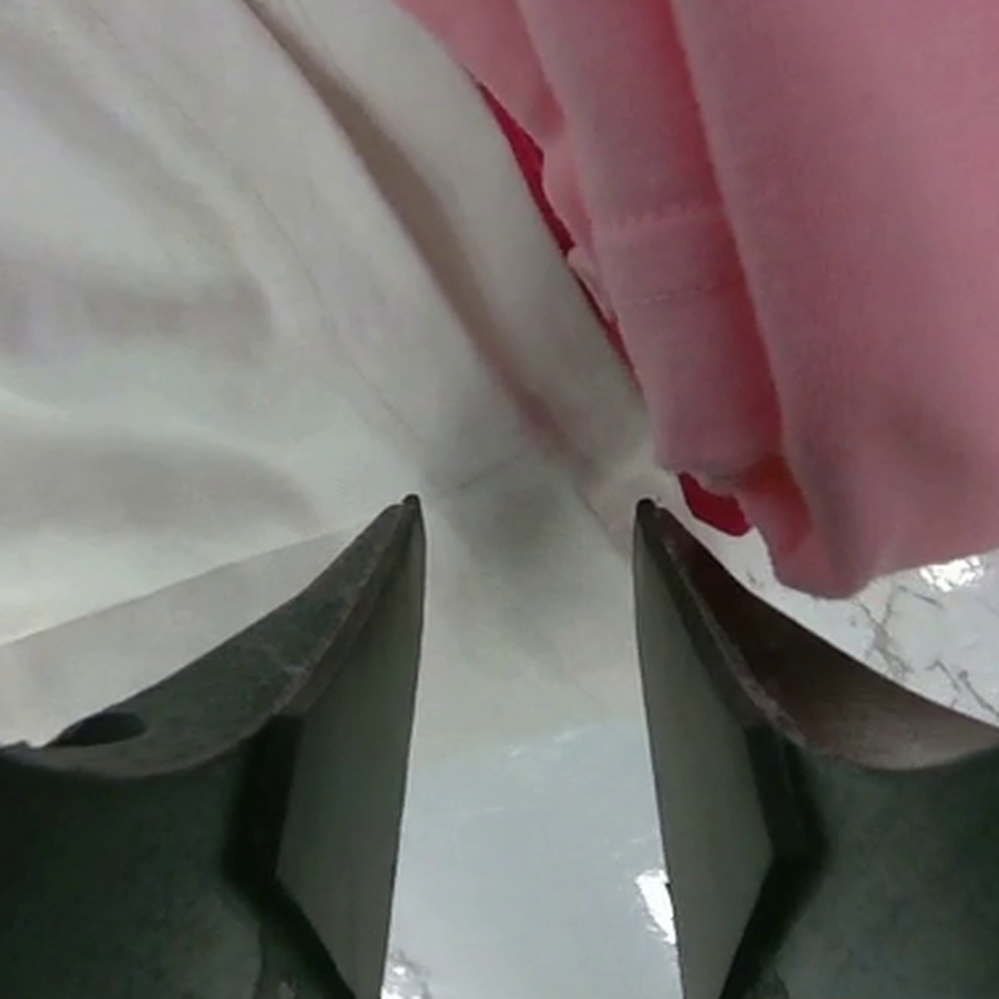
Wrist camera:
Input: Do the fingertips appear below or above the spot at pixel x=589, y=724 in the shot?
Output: Above.
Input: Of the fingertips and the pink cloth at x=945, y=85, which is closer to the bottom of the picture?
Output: The fingertips.
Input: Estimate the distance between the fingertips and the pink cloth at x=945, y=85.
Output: 90 mm.
